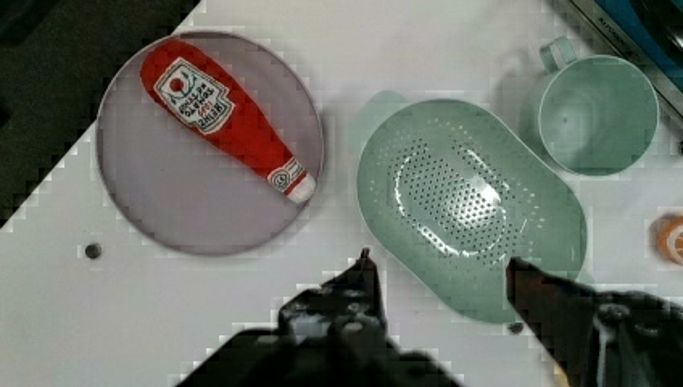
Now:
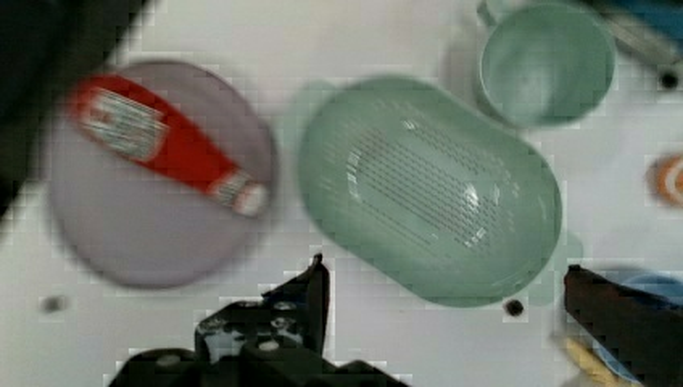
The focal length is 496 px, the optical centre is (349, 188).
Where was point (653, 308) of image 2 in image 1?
on the gripper
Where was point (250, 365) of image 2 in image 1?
on the gripper
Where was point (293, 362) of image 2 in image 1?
on the gripper
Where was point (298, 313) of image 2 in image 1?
on the gripper
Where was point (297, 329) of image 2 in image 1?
on the gripper
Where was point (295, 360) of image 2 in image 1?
on the gripper
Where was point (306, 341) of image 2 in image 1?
on the gripper
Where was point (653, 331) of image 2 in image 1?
on the gripper
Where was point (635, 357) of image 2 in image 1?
on the gripper
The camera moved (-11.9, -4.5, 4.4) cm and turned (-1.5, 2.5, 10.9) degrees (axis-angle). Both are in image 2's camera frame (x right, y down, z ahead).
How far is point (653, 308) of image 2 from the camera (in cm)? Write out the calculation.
Same point in image 1: it moves with the camera, so can't triangulate
Estimated depth ~ 12.6 cm
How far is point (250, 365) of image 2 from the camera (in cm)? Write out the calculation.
Same point in image 1: it moves with the camera, so can't triangulate
Estimated depth ~ 9.9 cm
